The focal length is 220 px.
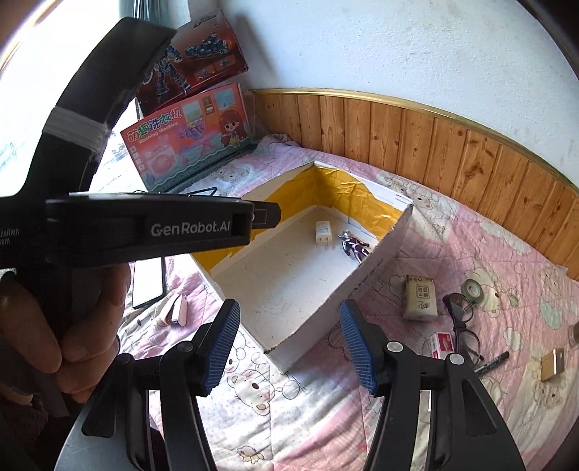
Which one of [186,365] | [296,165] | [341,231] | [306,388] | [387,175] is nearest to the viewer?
[186,365]

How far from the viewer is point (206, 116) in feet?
2.24

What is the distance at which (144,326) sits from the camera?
0.33m

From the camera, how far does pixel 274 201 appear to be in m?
0.42

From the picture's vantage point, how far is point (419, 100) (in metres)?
0.40

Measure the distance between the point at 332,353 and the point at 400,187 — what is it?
1.533ft

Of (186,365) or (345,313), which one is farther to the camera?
(345,313)

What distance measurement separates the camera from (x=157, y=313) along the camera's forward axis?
0.35 meters

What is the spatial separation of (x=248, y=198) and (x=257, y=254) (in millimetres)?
115

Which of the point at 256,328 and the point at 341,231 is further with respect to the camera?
the point at 341,231

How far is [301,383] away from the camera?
26.0cm

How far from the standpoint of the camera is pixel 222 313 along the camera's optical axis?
4.12 inches

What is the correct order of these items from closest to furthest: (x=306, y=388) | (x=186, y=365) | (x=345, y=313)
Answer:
(x=186, y=365), (x=345, y=313), (x=306, y=388)

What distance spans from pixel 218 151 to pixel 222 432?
871mm

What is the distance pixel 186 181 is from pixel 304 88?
0.51 m

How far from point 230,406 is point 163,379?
9.97 inches

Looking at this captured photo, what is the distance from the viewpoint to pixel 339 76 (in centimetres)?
50.1

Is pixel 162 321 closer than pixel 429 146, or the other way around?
pixel 162 321

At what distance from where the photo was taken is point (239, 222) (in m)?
0.08

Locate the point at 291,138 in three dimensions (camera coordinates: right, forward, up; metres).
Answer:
(0.006, 0.791, 0.412)

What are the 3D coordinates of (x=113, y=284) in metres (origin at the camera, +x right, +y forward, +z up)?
(-0.082, 0.079, -0.018)

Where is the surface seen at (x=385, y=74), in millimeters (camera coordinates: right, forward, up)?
(249, 412, 444)

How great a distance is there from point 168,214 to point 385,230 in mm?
394
